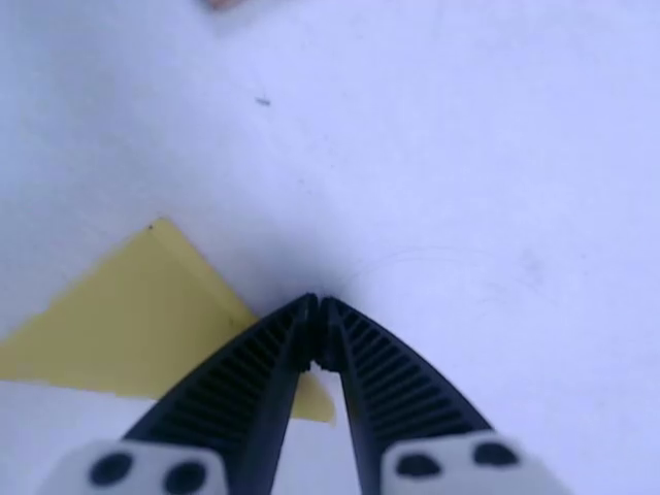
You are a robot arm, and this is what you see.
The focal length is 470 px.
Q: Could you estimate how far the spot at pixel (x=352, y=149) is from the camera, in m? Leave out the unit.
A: 0.13
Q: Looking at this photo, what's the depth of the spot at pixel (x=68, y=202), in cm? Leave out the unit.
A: 14
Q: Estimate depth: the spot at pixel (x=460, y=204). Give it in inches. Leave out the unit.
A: 5
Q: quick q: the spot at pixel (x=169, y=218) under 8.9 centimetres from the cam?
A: No
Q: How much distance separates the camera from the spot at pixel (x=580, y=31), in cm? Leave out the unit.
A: 12
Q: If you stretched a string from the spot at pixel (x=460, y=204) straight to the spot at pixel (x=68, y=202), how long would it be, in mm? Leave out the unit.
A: 114
